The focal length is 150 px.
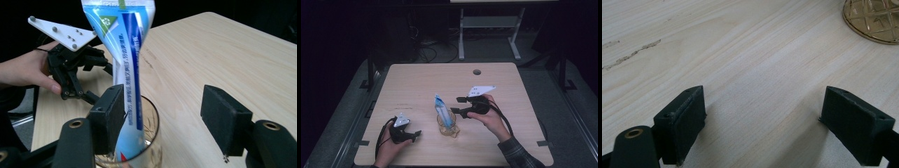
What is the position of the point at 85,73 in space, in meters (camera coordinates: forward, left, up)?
(0.382, 0.157, 0.027)

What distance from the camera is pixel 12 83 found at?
26.8 cm

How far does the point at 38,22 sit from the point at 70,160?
0.240m

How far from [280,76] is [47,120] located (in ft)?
1.522

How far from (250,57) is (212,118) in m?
0.339

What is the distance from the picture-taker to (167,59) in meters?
0.381

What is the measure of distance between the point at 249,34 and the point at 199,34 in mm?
131

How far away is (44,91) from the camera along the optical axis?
0.351 metres

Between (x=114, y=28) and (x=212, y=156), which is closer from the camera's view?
(x=114, y=28)

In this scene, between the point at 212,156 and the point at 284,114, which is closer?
the point at 212,156

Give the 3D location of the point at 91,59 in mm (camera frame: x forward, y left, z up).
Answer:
(307, 115, 50)

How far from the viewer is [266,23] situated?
112.4cm

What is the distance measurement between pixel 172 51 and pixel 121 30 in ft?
0.980

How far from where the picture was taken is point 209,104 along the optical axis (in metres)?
0.092

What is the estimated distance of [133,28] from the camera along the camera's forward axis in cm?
12.0

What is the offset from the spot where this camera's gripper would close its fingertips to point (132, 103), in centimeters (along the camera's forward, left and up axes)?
(2.2, 2.3, -1.1)

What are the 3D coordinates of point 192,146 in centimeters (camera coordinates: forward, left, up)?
(22.3, -6.5, -9.2)

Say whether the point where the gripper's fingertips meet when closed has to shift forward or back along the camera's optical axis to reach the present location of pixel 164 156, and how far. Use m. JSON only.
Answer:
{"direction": "forward", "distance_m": 0.104}

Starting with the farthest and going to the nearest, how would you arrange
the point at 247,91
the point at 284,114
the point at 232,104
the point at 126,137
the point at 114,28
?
1. the point at 247,91
2. the point at 284,114
3. the point at 126,137
4. the point at 114,28
5. the point at 232,104

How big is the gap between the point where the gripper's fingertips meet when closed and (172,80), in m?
0.219

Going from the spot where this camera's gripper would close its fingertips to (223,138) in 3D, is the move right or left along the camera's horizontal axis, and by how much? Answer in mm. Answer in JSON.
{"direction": "right", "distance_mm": 30}

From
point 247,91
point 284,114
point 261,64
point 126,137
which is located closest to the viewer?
point 126,137

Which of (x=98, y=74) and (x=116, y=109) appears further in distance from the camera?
(x=98, y=74)

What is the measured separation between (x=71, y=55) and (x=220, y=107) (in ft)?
0.820

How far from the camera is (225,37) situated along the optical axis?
421 mm

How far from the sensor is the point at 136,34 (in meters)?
0.121

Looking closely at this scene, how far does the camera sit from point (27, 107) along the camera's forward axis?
49.18 inches
